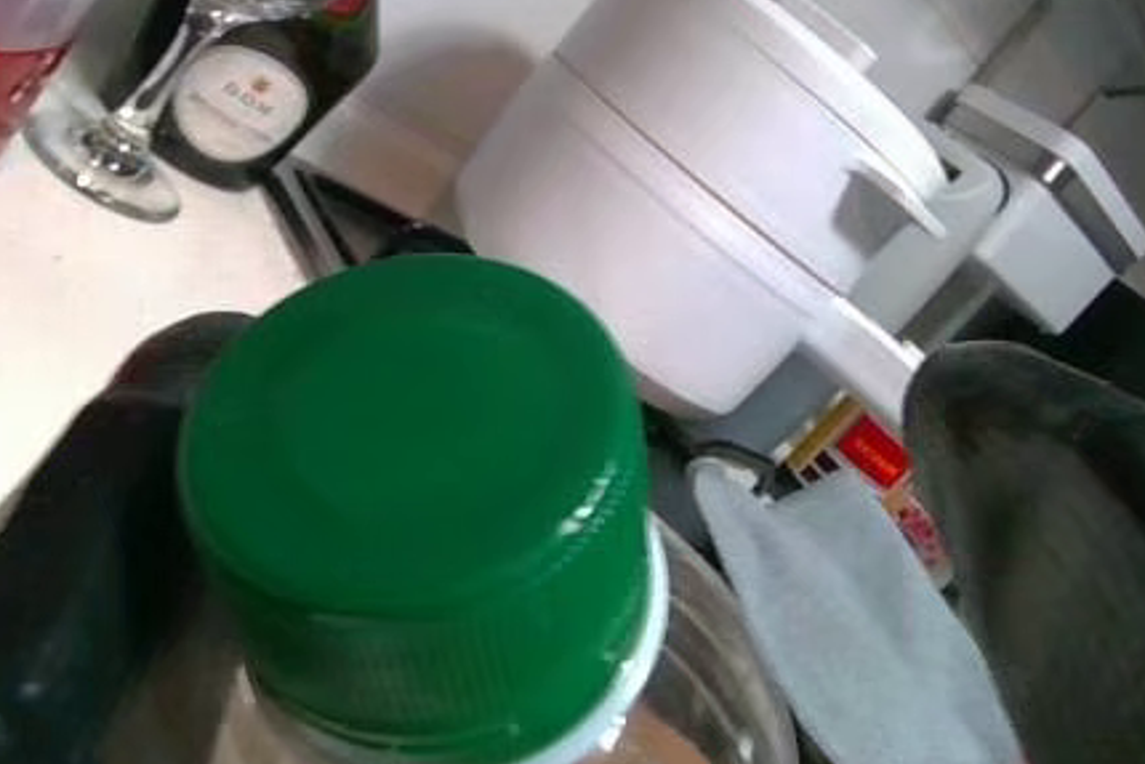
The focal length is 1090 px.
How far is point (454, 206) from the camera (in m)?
0.554
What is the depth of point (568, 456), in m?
0.063
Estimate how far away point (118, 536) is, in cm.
6.2
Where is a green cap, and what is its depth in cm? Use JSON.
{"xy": [416, 480], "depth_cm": 6.2}
